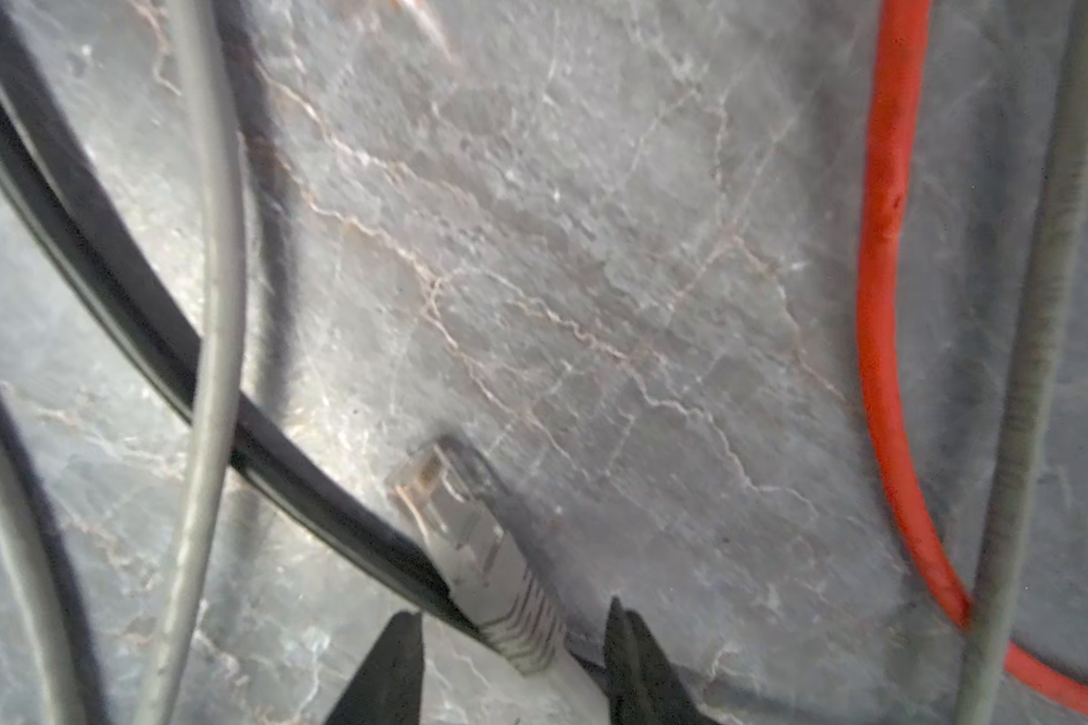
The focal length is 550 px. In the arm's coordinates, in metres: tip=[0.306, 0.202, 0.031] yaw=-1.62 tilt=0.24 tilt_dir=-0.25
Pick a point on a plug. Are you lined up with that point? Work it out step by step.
Plug: pixel (467, 536)
Spot straight below the gripper: (506, 622)
Gap right in the image ≈ -0.007 m
Gap up in the image ≈ 0.015 m
Image right, in the arm's axes = (cos(yaw), sin(yaw)) = (cos(-1.62), sin(-1.62)) = (-0.049, -0.999)
Image up, in the arm's axes = (-sin(yaw), cos(yaw)) = (0.999, -0.049)
Move = gap right * image right + gap up * image up = -0.007 * (-0.049, -0.999) + 0.015 * (0.999, -0.049) = (0.015, 0.006) m
New position = tip + move = (0.306, 0.202) + (0.015, 0.006) = (0.321, 0.208) m
Distance to move = sqrt(0.015^2 + 0.006^2) = 0.016 m
Lined up (within 0.02 m)? 0.016 < 0.02, so yes
